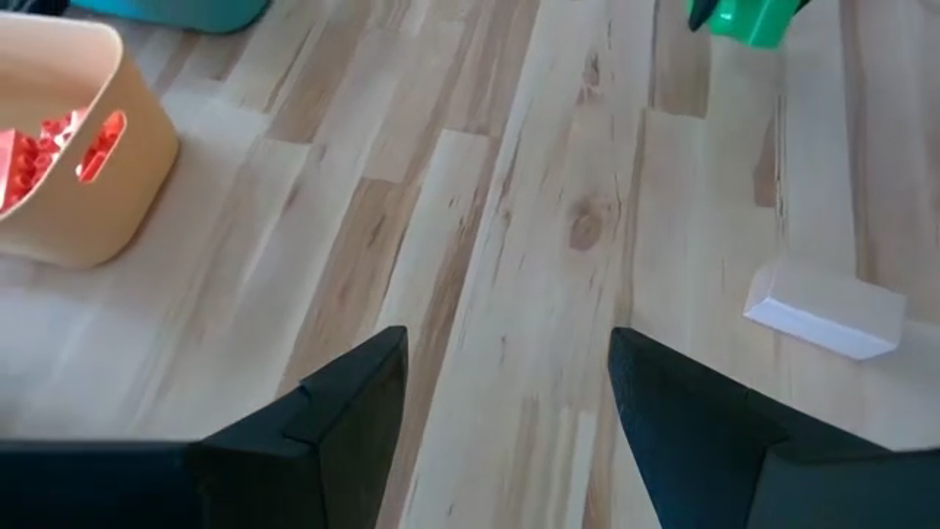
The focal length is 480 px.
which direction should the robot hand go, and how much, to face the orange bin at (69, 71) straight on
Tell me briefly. You'd go 11.4 in left and 2.9 in up.
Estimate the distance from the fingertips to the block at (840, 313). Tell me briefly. My estimate: 8.4 in.
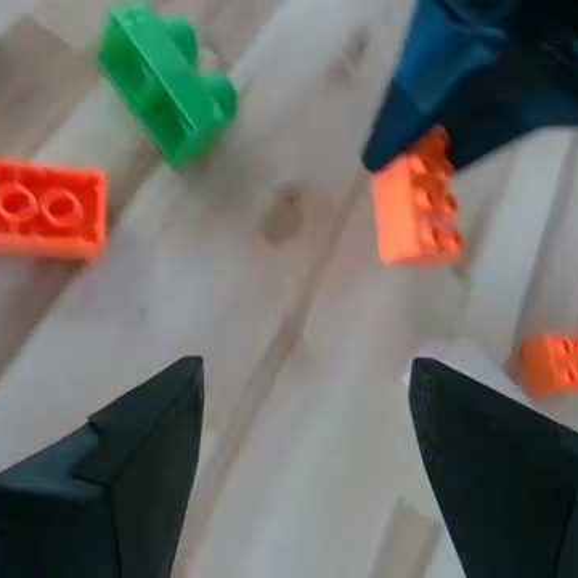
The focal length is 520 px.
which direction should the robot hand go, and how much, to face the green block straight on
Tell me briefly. You'd go 1.9 in left and 2.2 in up.
